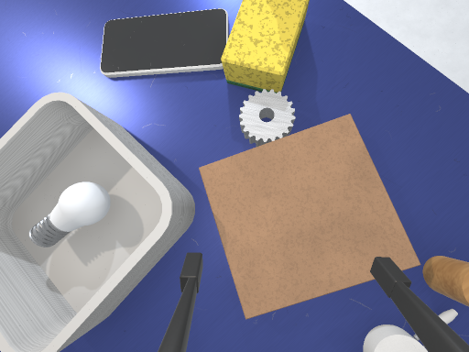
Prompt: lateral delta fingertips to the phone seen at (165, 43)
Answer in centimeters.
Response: Roughly 11 cm left for the phone seen at (165, 43).

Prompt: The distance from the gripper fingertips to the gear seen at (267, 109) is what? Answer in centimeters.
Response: That's about 14 cm.

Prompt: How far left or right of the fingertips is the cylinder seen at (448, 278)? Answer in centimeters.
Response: 13 cm right, approximately.

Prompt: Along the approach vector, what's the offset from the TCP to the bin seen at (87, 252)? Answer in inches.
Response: That'd be 3 in.

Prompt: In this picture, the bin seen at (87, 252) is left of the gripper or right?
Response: My answer: left.

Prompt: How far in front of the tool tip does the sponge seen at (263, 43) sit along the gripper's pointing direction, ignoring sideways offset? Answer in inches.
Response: 5 in from the fingertips.

